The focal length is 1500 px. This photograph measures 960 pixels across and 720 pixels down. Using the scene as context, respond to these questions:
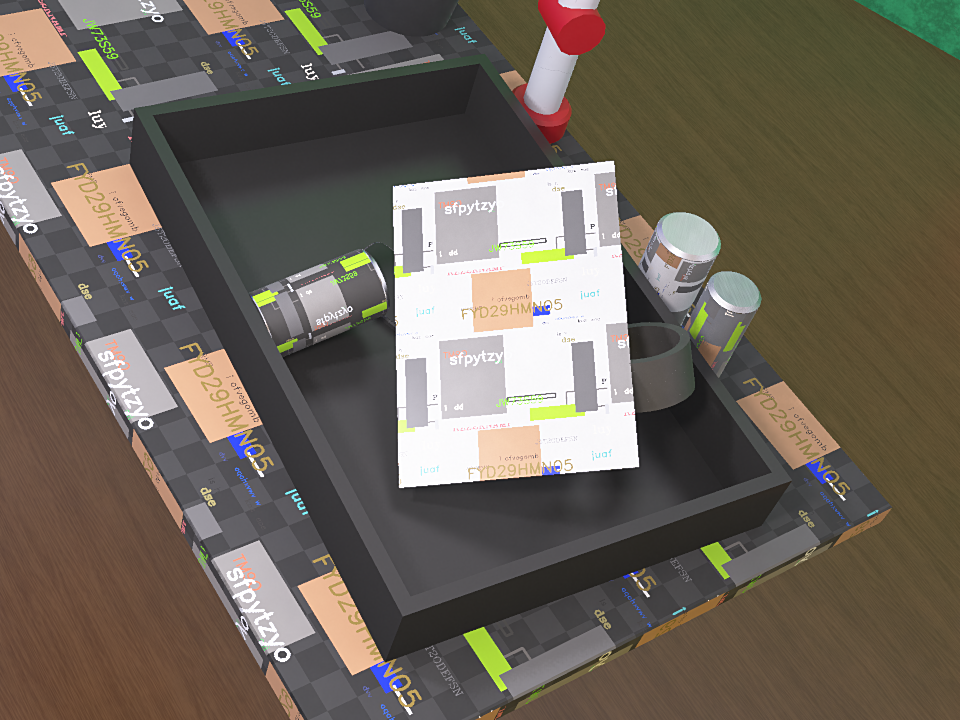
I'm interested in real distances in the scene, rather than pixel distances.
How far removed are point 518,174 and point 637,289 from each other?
17.2cm

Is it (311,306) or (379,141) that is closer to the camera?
(311,306)

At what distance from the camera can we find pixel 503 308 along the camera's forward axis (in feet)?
4.442

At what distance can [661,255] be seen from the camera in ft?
4.772

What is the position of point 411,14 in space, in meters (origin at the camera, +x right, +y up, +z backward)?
(-0.079, 0.398, -1.722)

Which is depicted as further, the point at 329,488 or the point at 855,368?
the point at 855,368

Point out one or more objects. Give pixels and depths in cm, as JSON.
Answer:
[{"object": "can", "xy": [722, 317], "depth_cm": 140.1}]

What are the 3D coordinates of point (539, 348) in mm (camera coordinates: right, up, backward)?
(53, 10, -1334)

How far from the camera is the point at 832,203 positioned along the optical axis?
10.629 feet

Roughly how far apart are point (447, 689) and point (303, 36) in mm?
822

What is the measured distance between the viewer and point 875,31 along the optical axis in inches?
146.30

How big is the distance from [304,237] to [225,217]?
0.265 feet

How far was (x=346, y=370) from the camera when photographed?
4.603 ft

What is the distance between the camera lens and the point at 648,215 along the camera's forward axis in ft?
10.076

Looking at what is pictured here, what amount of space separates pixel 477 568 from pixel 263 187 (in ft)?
1.578

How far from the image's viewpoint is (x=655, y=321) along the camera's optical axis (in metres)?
1.454

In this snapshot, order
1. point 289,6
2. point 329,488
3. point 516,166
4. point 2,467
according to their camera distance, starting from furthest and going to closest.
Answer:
point 2,467 > point 289,6 > point 516,166 > point 329,488

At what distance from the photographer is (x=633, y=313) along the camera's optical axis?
1.484 m
